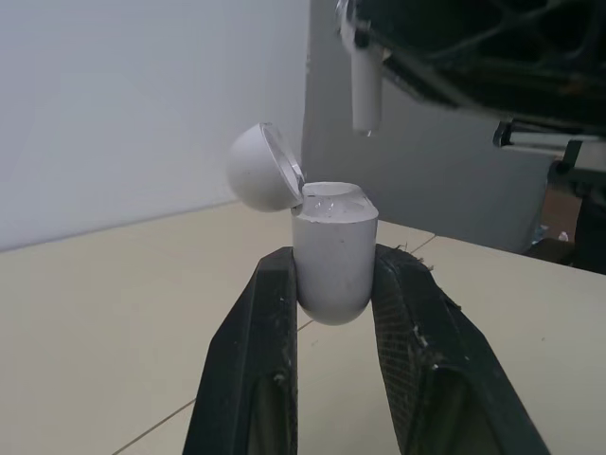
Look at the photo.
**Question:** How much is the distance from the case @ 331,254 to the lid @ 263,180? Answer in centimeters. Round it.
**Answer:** 2

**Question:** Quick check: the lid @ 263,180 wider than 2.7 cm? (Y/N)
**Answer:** N

